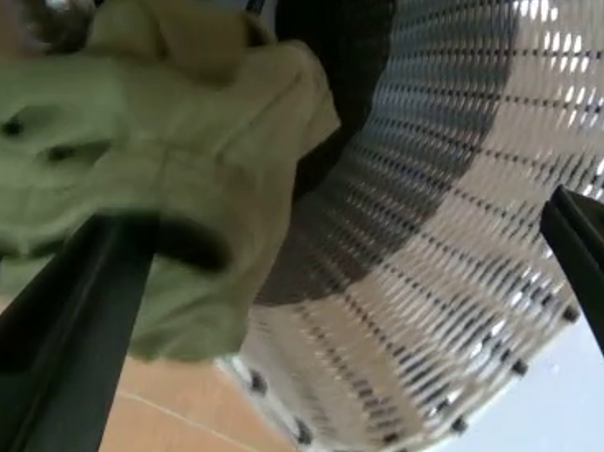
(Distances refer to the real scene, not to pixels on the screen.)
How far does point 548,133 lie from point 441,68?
132mm

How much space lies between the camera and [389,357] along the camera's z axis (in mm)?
325

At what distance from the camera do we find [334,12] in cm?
56.8

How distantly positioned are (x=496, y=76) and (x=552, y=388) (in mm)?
485

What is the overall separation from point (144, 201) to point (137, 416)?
0.60 m

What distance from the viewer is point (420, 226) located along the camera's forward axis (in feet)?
1.31

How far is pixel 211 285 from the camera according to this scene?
158 millimetres

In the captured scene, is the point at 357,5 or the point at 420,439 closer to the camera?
the point at 420,439

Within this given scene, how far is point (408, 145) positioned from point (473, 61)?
0.08 metres

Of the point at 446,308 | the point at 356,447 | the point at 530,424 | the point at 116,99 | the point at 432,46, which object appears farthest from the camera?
the point at 530,424

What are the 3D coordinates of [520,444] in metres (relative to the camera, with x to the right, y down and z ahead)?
(0.290, 0.290, 0.693)

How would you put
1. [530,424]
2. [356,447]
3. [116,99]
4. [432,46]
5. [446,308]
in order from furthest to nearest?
[530,424] > [432,46] > [446,308] > [356,447] > [116,99]

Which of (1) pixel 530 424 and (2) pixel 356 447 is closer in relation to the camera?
(2) pixel 356 447

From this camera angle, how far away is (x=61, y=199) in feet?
0.49

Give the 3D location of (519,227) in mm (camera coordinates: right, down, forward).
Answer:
(138, 1, 334)

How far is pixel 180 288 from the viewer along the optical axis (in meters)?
0.16

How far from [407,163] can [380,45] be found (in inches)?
5.78

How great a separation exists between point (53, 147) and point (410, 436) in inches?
8.56

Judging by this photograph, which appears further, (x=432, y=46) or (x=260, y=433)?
(x=260, y=433)

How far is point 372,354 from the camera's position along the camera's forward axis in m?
0.33

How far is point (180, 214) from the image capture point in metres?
0.14

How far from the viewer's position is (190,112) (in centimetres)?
14.4

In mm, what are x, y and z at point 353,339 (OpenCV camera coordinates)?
(33, 73, 342)
